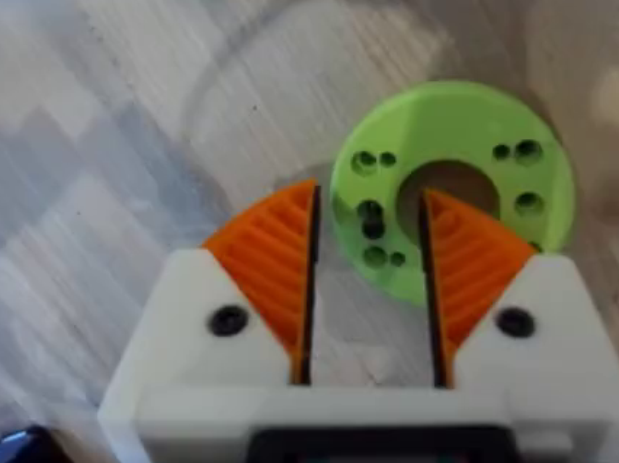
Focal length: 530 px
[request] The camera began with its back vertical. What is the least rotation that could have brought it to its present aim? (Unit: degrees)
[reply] Roughly 61 deg.
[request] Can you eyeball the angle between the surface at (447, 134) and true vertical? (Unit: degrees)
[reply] Roughly 77 deg.
